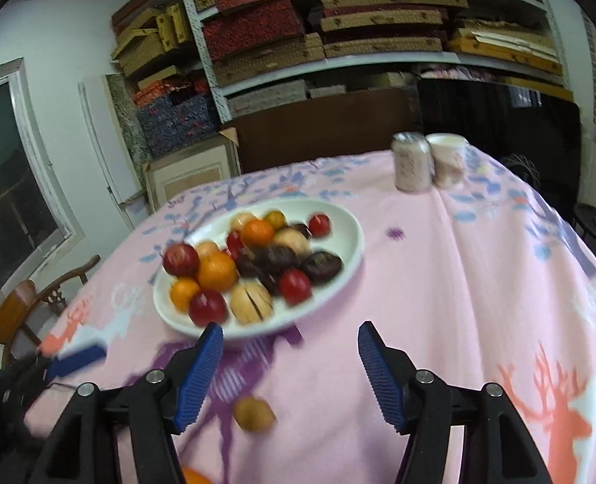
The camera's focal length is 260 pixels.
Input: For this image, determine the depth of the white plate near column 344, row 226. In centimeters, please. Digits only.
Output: 30.7
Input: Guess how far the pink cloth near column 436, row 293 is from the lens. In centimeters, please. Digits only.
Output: 21.6
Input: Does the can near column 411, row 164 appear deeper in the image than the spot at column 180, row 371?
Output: Yep.
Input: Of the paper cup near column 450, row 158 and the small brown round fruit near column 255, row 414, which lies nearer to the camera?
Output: small brown round fruit
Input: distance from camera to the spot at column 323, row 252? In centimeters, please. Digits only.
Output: 26.1
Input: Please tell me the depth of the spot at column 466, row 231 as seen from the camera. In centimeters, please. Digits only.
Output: 27.6
